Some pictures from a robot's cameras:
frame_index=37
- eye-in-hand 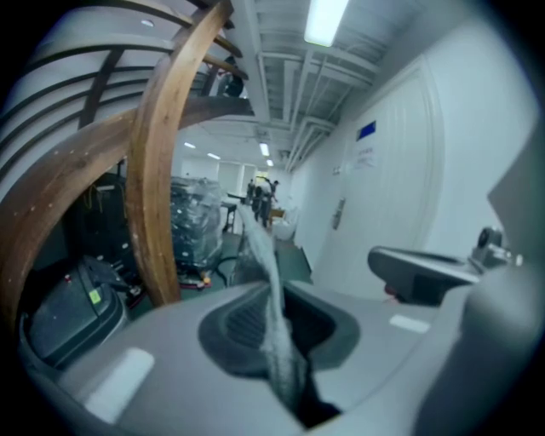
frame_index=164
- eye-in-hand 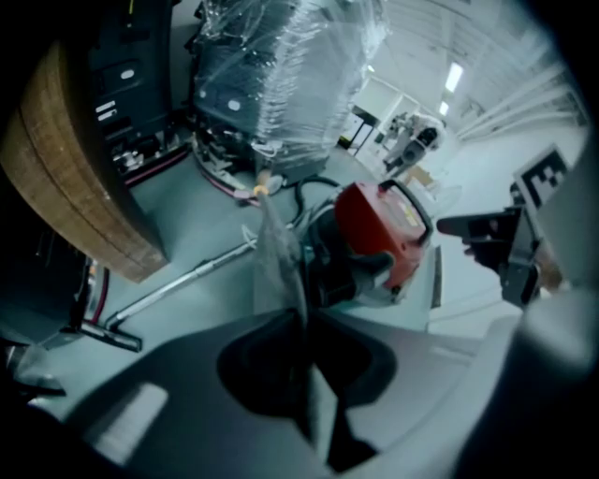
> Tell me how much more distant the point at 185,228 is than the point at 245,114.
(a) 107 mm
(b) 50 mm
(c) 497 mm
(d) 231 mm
a
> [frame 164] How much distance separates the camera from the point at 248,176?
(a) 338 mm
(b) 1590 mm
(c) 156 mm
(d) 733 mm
d
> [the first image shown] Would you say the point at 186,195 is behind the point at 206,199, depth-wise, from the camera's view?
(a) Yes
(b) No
b
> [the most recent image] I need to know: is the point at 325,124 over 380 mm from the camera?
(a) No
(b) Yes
b
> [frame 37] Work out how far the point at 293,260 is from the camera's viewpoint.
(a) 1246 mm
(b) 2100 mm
b
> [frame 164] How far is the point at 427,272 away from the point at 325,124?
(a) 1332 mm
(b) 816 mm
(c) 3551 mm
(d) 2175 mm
a
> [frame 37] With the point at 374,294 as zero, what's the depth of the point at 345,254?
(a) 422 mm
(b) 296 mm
a
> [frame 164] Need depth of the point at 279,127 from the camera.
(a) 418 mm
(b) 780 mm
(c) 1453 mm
a
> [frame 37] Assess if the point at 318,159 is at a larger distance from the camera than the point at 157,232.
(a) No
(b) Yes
b
